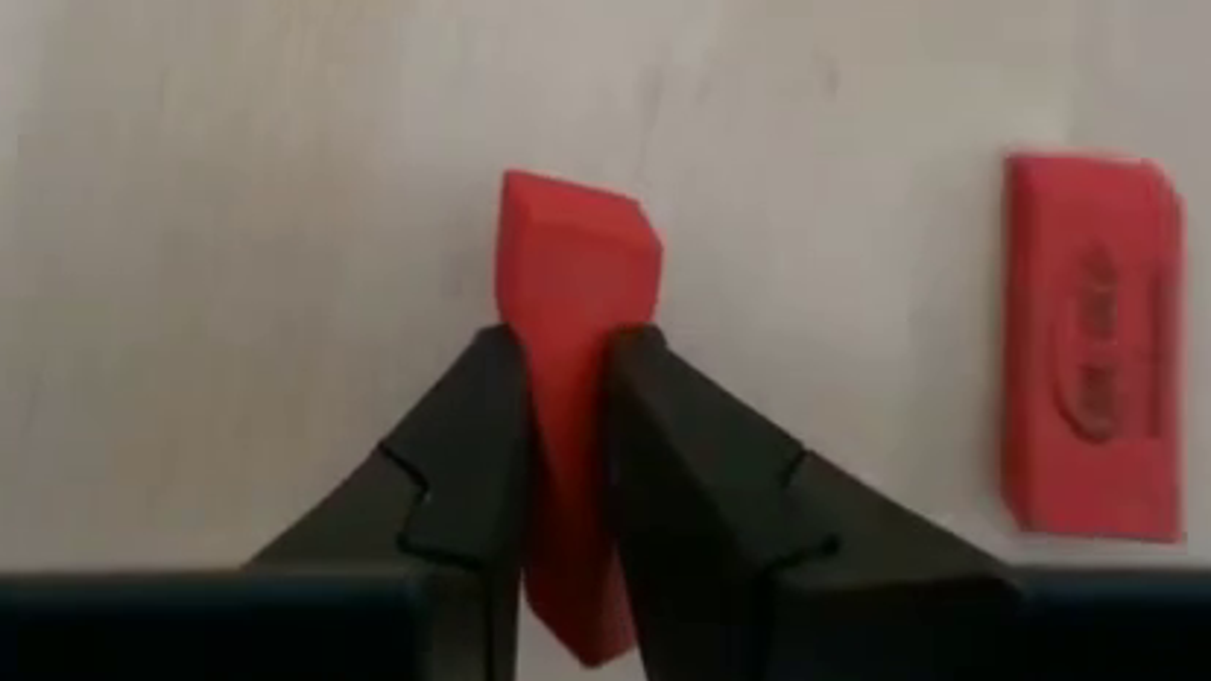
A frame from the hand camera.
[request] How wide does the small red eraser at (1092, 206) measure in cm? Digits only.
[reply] 2.1
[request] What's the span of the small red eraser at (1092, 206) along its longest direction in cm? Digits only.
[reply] 4.7
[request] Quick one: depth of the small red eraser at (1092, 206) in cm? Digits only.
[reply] 12.1
